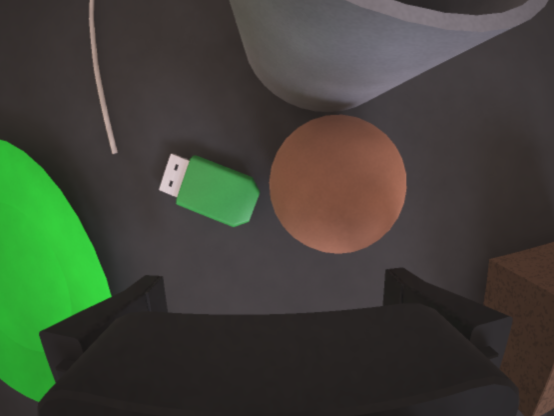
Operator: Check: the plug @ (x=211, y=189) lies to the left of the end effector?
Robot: yes
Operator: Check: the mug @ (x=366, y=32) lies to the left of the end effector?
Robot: no
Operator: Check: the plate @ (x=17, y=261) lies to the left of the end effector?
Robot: yes
